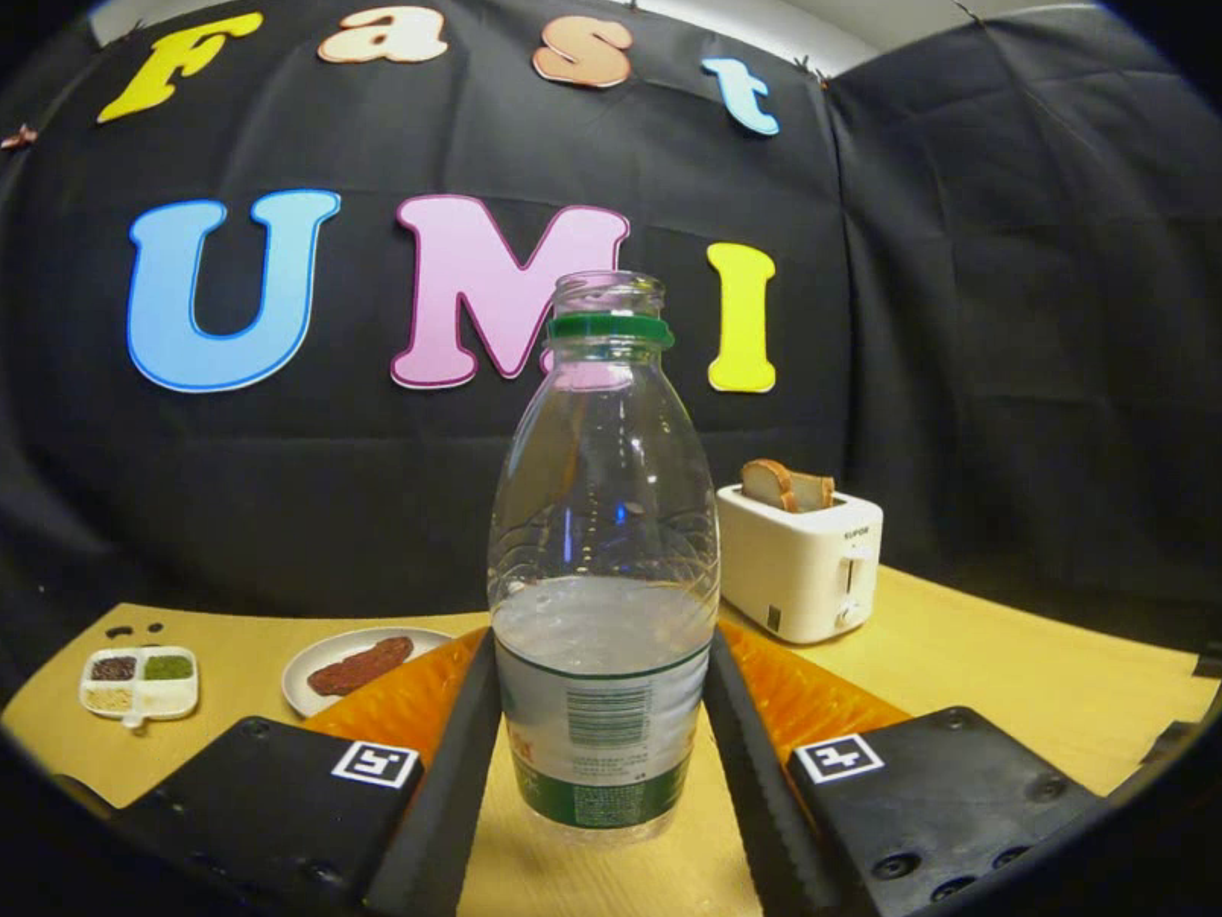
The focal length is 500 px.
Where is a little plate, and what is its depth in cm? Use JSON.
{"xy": [350, 640], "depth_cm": 44.2}
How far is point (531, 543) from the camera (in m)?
0.111
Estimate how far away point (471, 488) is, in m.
0.647
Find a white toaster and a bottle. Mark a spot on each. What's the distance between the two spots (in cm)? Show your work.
White toaster: at (797, 557), depth ~ 47.4 cm
Bottle: at (607, 516), depth ~ 10.8 cm
Gap in the image plane ~ 23.2 cm
Depth gap = 47.4 - 10.8 = 36.6 cm
Total distance = sqrt(gap in the image plane**2 + depth gap**2) = sqrt(23.2**2 + 36.6**2) = 43.3 cm
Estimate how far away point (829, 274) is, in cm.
97.1
